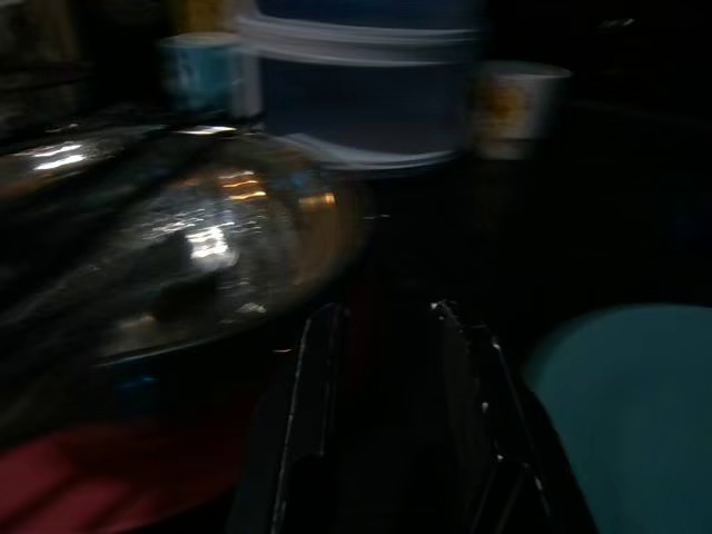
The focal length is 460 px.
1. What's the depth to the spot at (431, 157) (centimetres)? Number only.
40.6
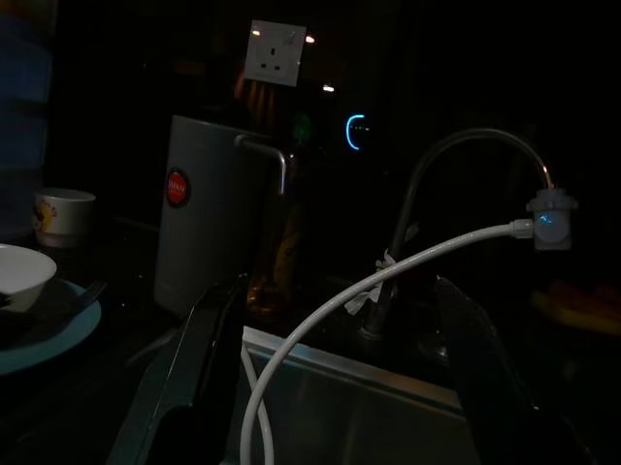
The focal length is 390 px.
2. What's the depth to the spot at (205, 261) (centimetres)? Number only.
46.9
